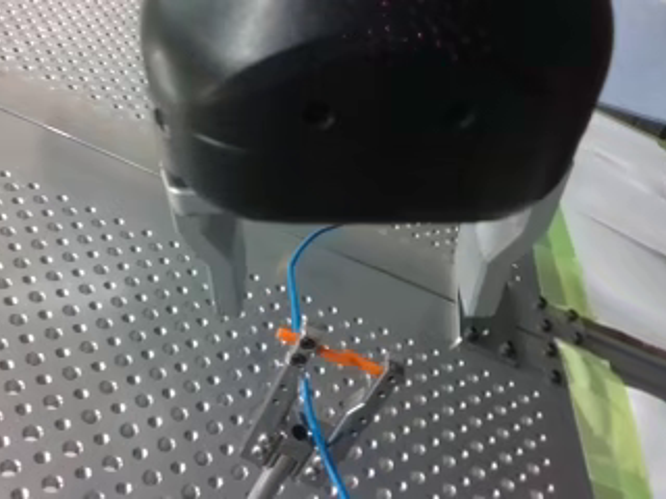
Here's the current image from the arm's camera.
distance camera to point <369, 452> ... 36.2 centimetres
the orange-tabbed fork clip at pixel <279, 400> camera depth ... 19.0 centimetres
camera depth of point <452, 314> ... 49.7 centimetres
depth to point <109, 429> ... 31.0 centimetres
